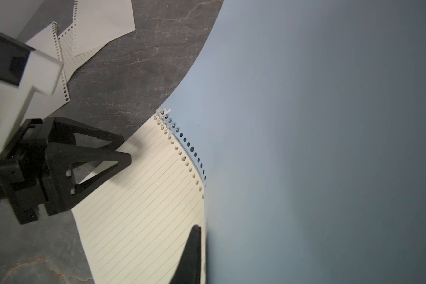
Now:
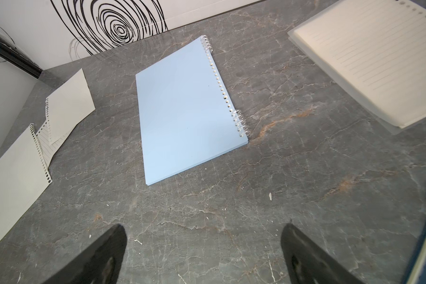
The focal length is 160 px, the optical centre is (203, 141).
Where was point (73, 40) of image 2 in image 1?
out of view
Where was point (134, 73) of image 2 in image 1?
[198, 0]
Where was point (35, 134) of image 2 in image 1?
[57, 36]
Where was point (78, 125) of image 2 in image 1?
[111, 44]
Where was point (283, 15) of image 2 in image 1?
out of view
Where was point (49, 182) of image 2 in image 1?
[67, 100]
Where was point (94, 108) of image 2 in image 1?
[133, 28]
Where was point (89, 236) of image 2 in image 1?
hidden
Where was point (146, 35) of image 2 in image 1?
out of view
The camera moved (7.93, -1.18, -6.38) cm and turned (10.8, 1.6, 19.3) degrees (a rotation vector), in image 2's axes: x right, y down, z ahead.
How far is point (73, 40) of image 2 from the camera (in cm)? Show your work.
Match in image 1: out of view, so can't triangulate
Depth ≈ 52.4 cm
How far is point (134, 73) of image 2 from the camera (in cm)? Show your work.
Match in image 1: (198, 0)
Lens distortion: small, but non-square pixels can throw off triangulation
Depth ≈ 40.6 cm
